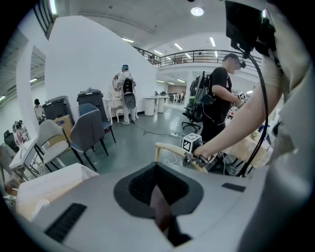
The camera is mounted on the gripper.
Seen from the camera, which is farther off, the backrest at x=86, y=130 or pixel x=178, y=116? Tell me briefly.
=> Probably pixel x=178, y=116.
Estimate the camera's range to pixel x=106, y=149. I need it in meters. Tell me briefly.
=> 1.05 m, roughly.
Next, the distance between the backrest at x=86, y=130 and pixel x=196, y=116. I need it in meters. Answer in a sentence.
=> The distance is about 2.15 m.
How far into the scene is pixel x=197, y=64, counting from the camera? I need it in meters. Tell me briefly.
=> Approximately 2.77 m.
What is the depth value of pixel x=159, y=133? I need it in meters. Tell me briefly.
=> 1.86 m.
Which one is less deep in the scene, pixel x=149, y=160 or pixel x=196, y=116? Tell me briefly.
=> Pixel x=149, y=160, by the look of it.
